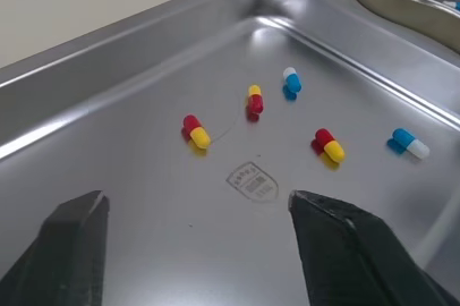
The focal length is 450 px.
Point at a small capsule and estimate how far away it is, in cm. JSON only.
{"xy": [323, 137], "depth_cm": 22.8}
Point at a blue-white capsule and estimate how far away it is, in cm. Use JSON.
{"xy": [292, 83], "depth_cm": 25.6}
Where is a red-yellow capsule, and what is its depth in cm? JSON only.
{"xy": [192, 126], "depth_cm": 22.2}
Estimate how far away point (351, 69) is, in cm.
28.5
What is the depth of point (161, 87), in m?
0.248
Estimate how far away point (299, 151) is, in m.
0.227
